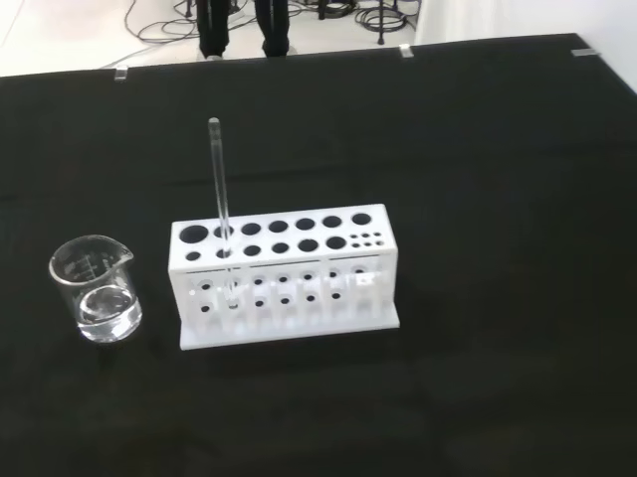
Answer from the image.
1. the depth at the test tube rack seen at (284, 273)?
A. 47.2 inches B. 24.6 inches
B
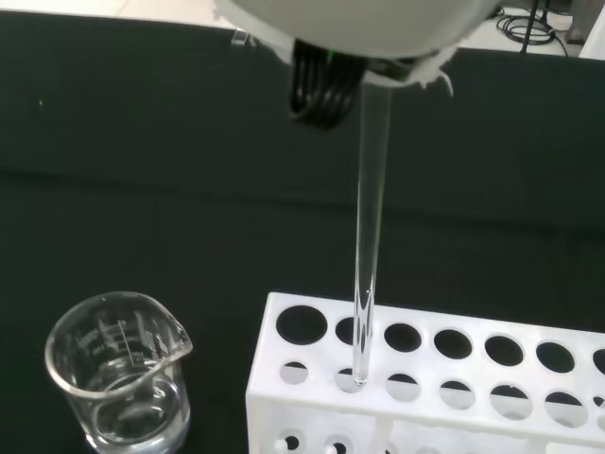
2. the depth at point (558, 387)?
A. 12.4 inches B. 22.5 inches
A
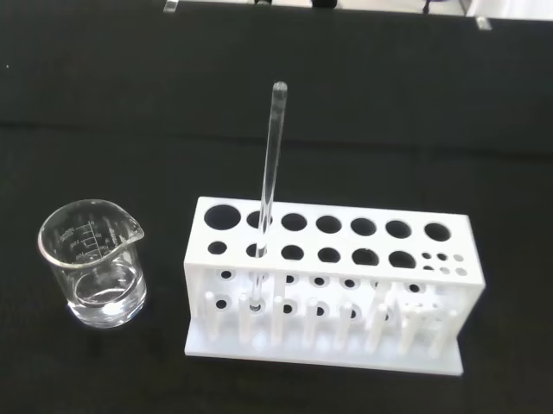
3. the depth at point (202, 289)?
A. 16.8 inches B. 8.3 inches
A
